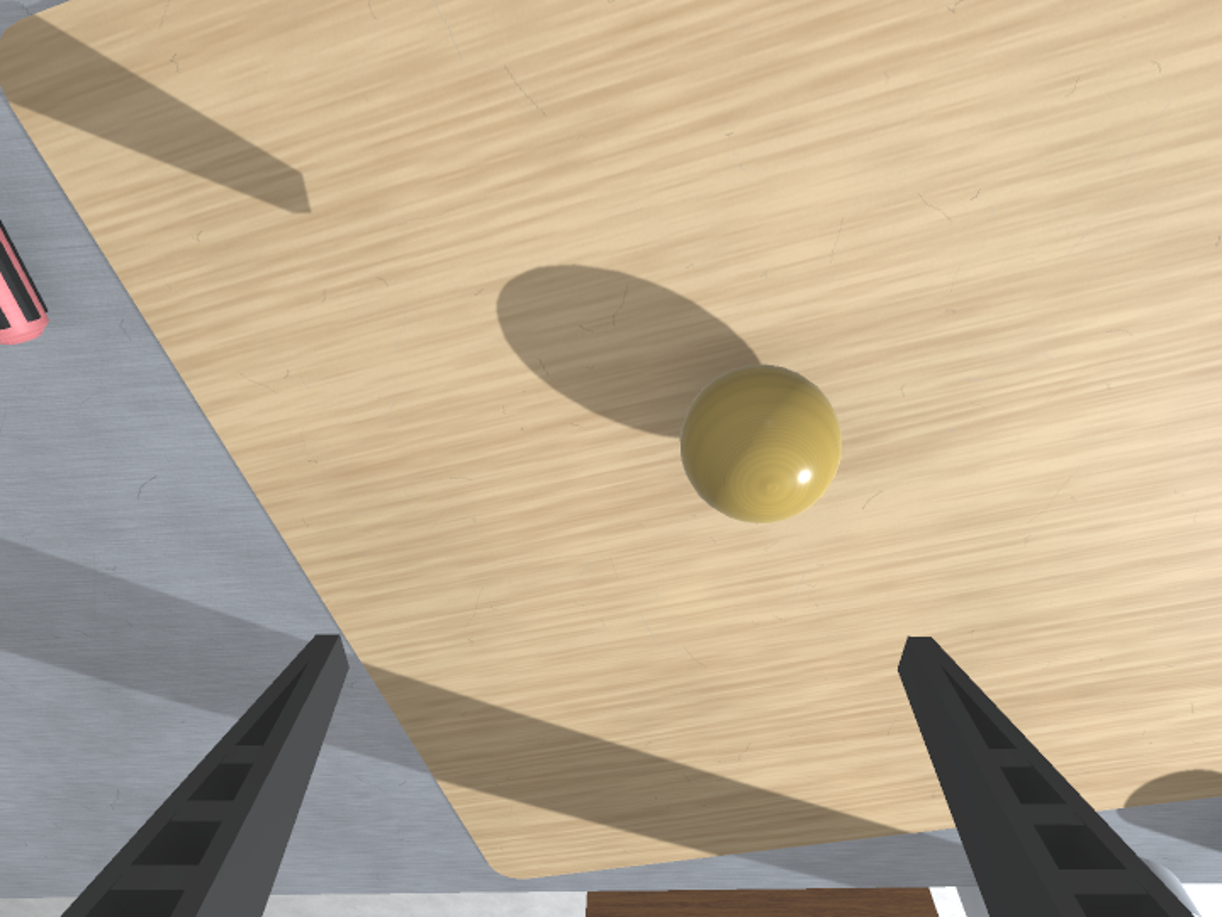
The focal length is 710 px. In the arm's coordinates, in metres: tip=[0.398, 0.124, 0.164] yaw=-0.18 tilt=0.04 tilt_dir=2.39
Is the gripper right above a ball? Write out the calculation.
Ball: at (761, 444)
Spot straight below the gripper: (629, 426)
Offset right in the picture ≈ 0.030 m
Offset up in the picture ≈ 0.016 m, after correcting for the viewing angle (in raw pixels, the point is below the landing spot)
Picture right, in the arm's axes = (cos(yaw), sin(yaw)) = (cos(-0.18), sin(-0.18)) = (0.984, -0.179)
Picture up, in the arm's axes = (-sin(yaw), cos(yaw)) = (0.179, 0.984)
Move = offset right × picture right + offset up × picture up = 0.030 × (0.984, -0.179) + 0.016 × (0.179, 0.984) = (0.032, 0.010) m
Target = tip + move = (0.398, 0.124) + (0.032, 0.010) = (0.430, 0.134) m
Length of the move = √(0.032² + 0.010²) = 0.034 m
Lined up (within 0.02 m)? 0.034 ≥ 0.02, so no
